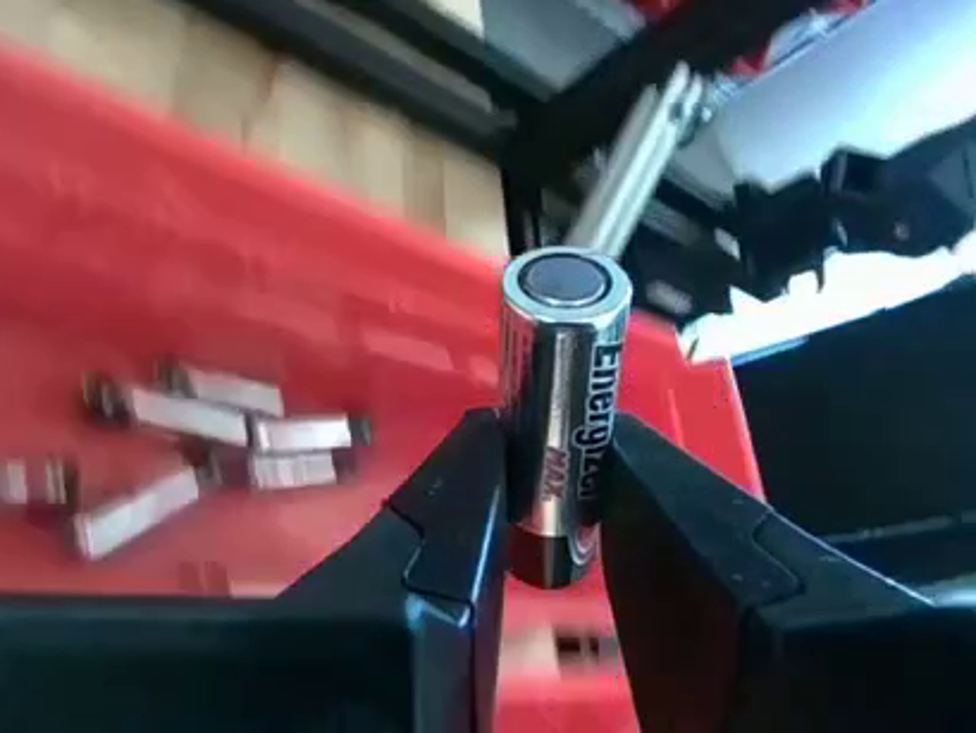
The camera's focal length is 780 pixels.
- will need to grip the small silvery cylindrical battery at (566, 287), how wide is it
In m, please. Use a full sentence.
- Side to side, the width of the small silvery cylindrical battery at (566, 287) is about 0.013 metres.
